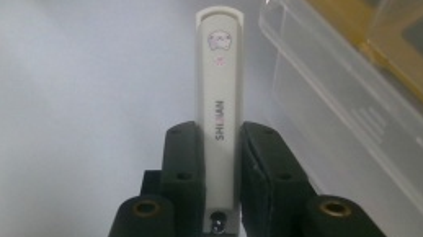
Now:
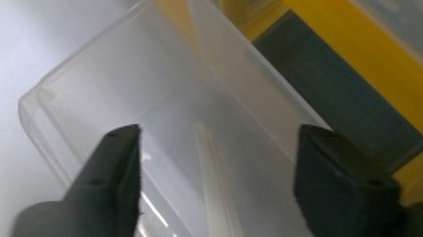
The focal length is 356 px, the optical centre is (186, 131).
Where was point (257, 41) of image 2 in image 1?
[407, 28]
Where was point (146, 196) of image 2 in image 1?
hidden
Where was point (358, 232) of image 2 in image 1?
on the gripper
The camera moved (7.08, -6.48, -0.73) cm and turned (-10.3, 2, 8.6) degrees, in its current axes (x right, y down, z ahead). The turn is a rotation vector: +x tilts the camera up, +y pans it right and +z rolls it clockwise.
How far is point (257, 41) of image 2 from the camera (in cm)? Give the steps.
Match in image 1: (407, 28)
Lens distortion: small
With the camera's turn undone = (407, 28) rotated by (10.3, -2, -8.6) degrees = (383, -77)
Disparity in x = 383 - 257 = 126 px
Pixels from centre = 383 - 186 = 197 px
Depth = (focal length * move right - pixels from centre * move ahead) / disparity = (356 * 7.08 - 197 * (-0.73)) / 126 = (2520.48 - (-143.81)) / 126 = 2664.29 / 126 = 21.1 cm
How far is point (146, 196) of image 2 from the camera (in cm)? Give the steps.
Match in image 1: hidden, so can't triangulate
Depth by eye ≈ 21.3 cm
